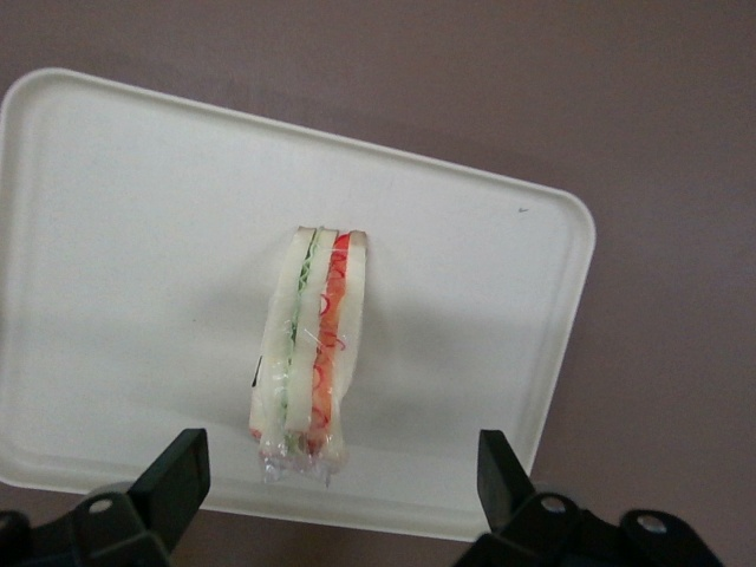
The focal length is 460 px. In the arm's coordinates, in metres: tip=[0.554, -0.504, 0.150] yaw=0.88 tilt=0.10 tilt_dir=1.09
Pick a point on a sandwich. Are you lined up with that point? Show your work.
Sandwich: at (310, 356)
Where the gripper would land: (342, 370)
Gap right in the picture ≈ -0.016 m
Gap up in the picture ≈ 0.009 m
Picture right, in the arm's axes = (cos(yaw), sin(yaw)) = (cos(0.88), sin(0.88)) = (0.637, 0.771)
Picture up, in the arm's axes = (-sin(yaw), cos(yaw)) = (-0.771, 0.637)
Move = gap right * picture right + gap up * picture up = -0.016 * (0.637, 0.771) + 0.009 * (-0.771, 0.637) = (-0.017, -0.007) m
Goal = tip + move = (0.554, -0.504) + (-0.017, -0.007) = (0.537, -0.511) m
Length of the move = sqrt((-0.017)^2 + (-0.007)^2) = 0.018 m
Lined up (within 0.02 m)? 0.018 < 0.02, so yes
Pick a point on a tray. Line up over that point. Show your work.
Tray: at (118, 235)
Where the gripper would land: (342, 370)
Gap right in the picture ≈ -0.135 m
Gap up in the picture ≈ 0.069 m
Picture right, in the arm's axes = (cos(yaw), sin(yaw)) = (cos(0.88), sin(0.88)) = (0.637, 0.771)
Picture up, in the arm's axes = (-sin(yaw), cos(yaw)) = (-0.771, 0.637)
Move = gap right * picture right + gap up * picture up = -0.135 * (0.637, 0.771) + 0.069 * (-0.771, 0.637) = (-0.139, -0.060) m
Goal = tip + move = (0.554, -0.504) + (-0.139, -0.060) = (0.415, -0.564) m
Length of the move = sqrt((-0.139)^2 + (-0.060)^2) = 0.151 m
Lined up already (within 0.02 m)? 0.151 >= 0.02, so no
